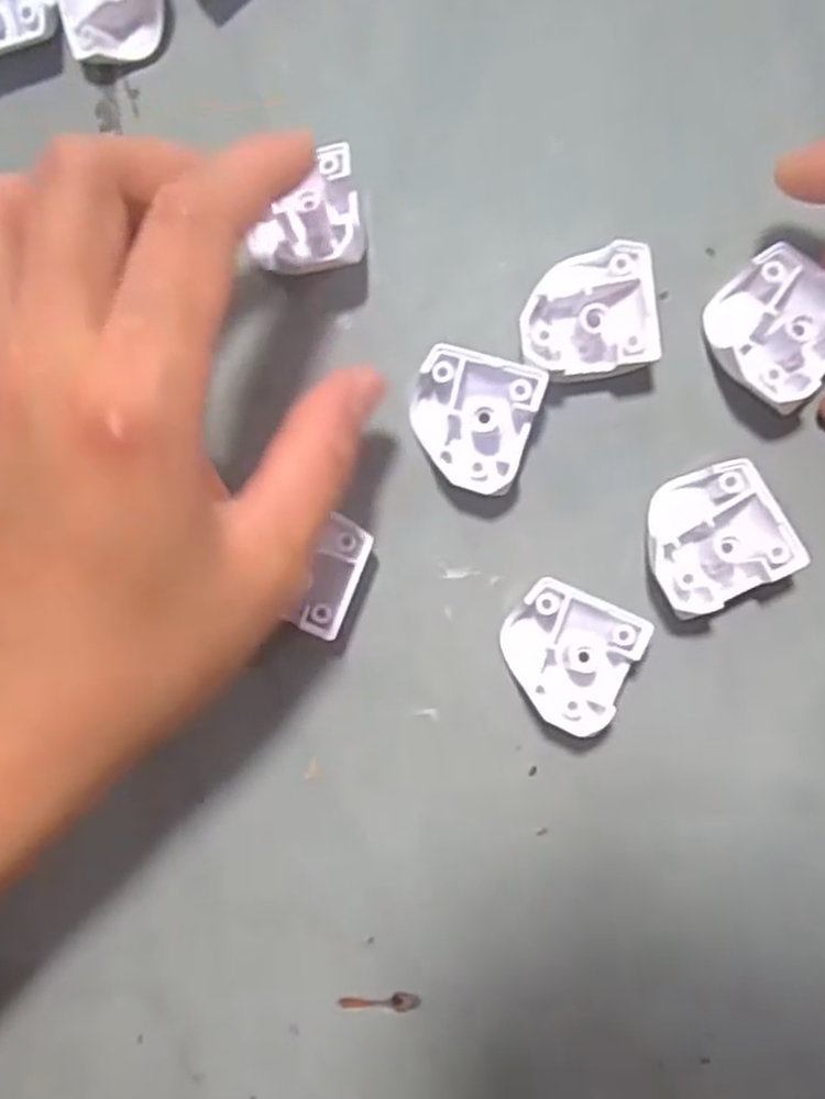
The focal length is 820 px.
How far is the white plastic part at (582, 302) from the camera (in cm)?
20.4
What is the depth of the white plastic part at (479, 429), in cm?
20.9
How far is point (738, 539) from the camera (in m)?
0.19
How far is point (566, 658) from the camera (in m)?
0.20
